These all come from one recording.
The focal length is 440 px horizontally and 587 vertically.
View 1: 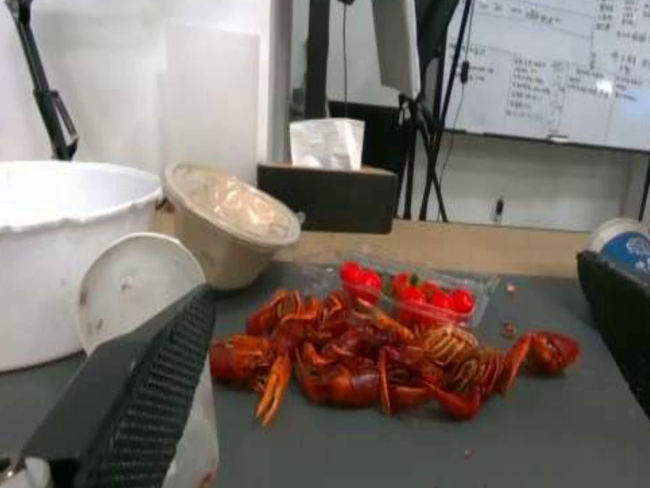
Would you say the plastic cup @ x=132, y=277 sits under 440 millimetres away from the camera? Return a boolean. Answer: True
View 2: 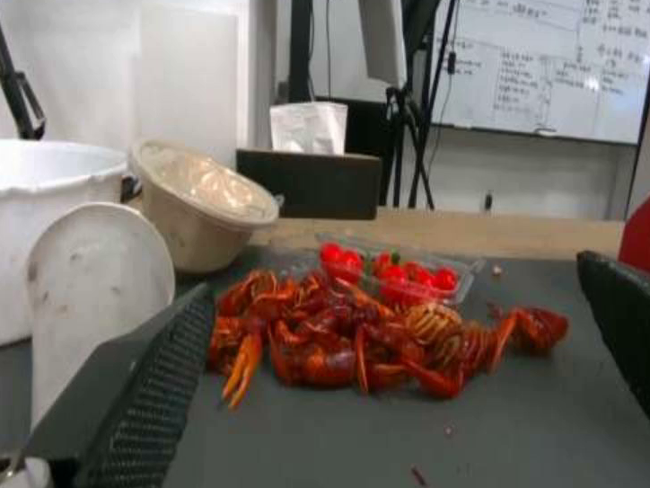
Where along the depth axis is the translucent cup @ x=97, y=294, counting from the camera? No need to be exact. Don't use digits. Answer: Two hundred forty-three millimetres
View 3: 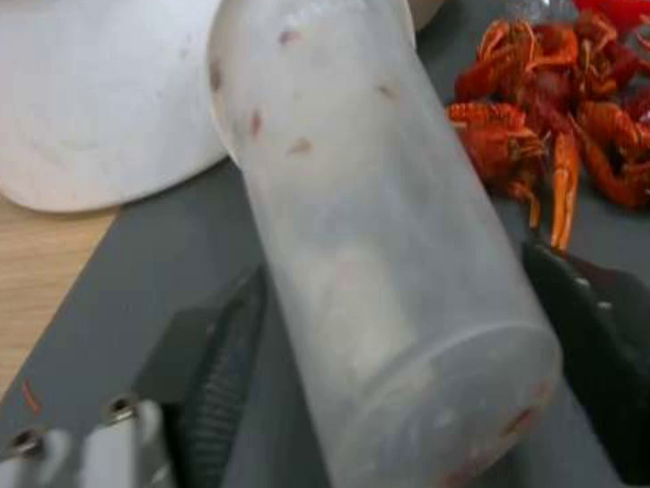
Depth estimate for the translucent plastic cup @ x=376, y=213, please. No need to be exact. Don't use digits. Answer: One hundred one millimetres
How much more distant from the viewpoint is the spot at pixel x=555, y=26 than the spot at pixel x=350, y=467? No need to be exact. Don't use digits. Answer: One hundred forty-three millimetres
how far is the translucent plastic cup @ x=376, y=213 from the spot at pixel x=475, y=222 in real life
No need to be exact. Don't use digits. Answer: Twenty-four millimetres
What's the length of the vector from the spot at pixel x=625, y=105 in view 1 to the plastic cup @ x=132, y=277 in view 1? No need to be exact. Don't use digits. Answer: Three thousand one hundred twenty-four millimetres
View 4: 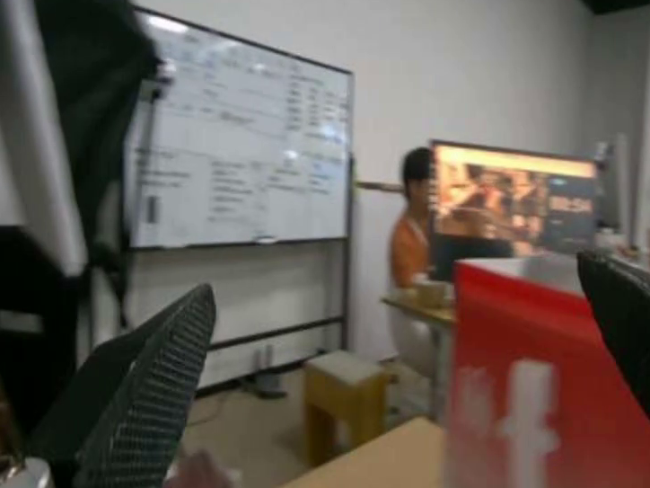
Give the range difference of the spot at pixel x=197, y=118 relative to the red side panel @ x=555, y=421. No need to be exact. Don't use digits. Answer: Two thousand eleven millimetres
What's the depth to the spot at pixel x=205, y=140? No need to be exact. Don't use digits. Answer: Two thousand three hundred sixty-two millimetres
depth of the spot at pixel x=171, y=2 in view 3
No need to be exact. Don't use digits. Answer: One hundred ninety-one millimetres
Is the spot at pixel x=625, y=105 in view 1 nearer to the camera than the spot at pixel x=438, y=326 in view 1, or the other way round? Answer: The spot at pixel x=438, y=326 in view 1
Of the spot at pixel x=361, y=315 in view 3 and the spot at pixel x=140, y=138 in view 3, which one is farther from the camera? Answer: The spot at pixel x=140, y=138 in view 3
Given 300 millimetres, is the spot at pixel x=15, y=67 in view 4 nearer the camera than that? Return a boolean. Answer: False
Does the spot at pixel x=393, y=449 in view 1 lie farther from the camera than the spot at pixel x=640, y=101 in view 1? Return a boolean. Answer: False
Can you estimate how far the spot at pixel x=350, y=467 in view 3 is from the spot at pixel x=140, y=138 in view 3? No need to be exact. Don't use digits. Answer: One hundred sixty-eight millimetres
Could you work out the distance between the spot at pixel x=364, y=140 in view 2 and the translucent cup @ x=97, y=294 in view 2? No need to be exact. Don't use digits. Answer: Two thousand four hundred seventy-three millimetres
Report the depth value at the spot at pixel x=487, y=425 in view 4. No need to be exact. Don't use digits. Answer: Three hundred fifty-eight millimetres
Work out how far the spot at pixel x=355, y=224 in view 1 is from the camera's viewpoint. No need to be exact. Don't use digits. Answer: Seven hundred thirty-four millimetres
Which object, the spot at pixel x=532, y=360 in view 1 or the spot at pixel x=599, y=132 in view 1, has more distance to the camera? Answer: The spot at pixel x=599, y=132 in view 1
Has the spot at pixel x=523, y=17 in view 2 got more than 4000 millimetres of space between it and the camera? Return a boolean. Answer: False
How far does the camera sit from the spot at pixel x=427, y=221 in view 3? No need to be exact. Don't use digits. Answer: Ninety-seven millimetres
